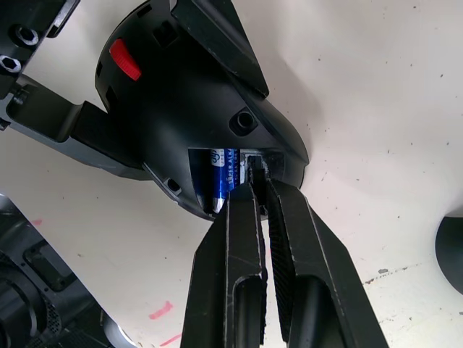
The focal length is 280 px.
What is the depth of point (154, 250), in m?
0.16
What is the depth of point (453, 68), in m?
0.10
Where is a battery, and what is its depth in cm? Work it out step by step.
Pixel: (224, 159)
Opposite edges: (212, 181), (238, 180)
Apparent span = sqrt((238 - 212)**2 + (181 - 180)**2) = 26 px
True span ~ 1.1 cm
Distance from the camera = focal length * true span / apparent span = 280 * 1.1 / 26 = 11.8 cm
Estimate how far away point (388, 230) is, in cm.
12.2
